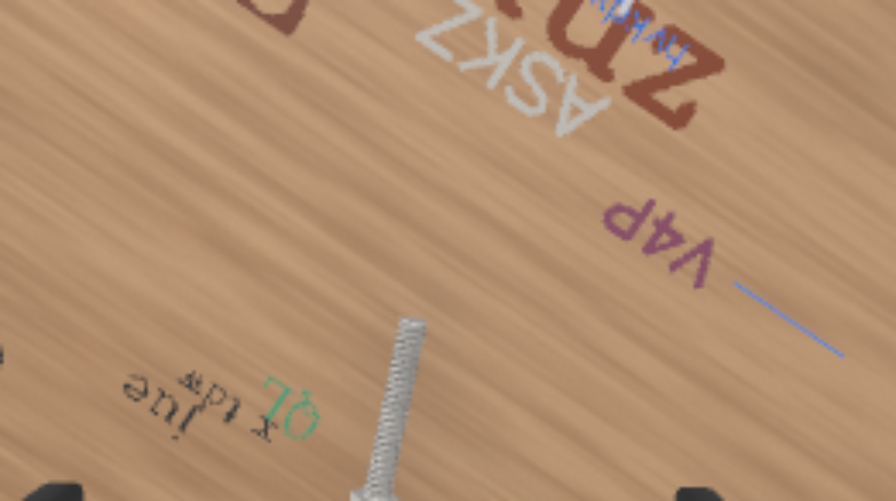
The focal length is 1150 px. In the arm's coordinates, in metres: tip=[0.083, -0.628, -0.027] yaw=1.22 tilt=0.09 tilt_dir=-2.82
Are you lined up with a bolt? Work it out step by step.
Bolt: pixel (389, 434)
Going straight down, the gripper lands at: (394, 454)
Gap right in the image ≈ 0.000 m
Gap up in the image ≈ 0.004 m
Image right, in the arm's axes = (cos(yaw), sin(yaw)) = (cos(1.22), sin(1.22)) = (0.344, 0.939)
Image up, in the arm's axes = (-sin(yaw), cos(yaw)) = (-0.939, 0.344)
Move = gap right · image right + gap up · image up = 0.000 · (0.344, 0.939) + 0.004 · (-0.939, 0.344) = (-0.004, 0.001) m
New position = tip + move = (0.083, -0.628) + (-0.004, 0.001) = (0.079, -0.627) m
Distance to move = √((-0.004)² + 0.001²) = 0.004 m
Lined up (within 0.02 m)? 0.004 < 0.02, so yes
